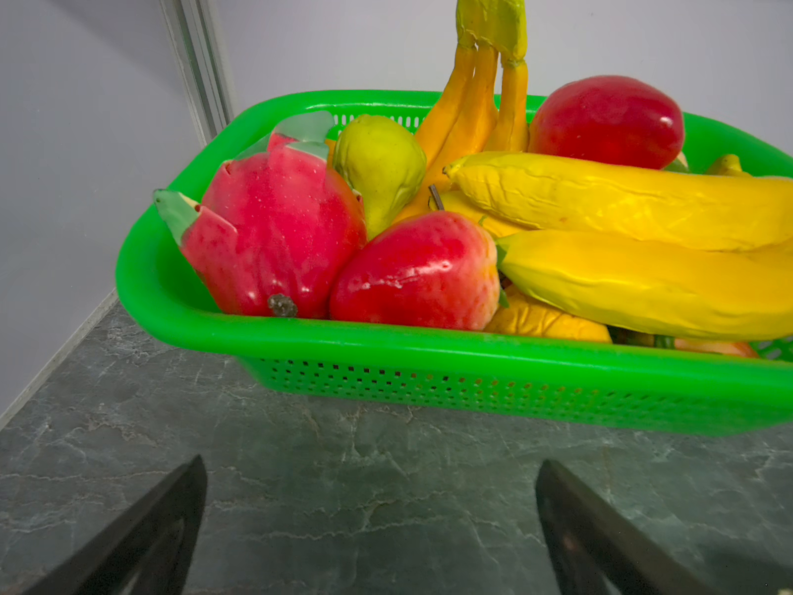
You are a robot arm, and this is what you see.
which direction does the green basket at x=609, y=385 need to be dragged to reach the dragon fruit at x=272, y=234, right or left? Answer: Left.
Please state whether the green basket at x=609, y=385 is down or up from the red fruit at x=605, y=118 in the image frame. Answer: Down.
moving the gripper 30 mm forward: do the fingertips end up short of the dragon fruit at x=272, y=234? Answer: Yes.
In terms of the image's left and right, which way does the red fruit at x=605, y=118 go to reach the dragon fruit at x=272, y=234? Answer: Left.
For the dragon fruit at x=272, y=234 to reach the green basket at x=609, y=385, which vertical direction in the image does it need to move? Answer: Down.
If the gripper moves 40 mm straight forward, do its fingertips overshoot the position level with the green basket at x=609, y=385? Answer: Yes.
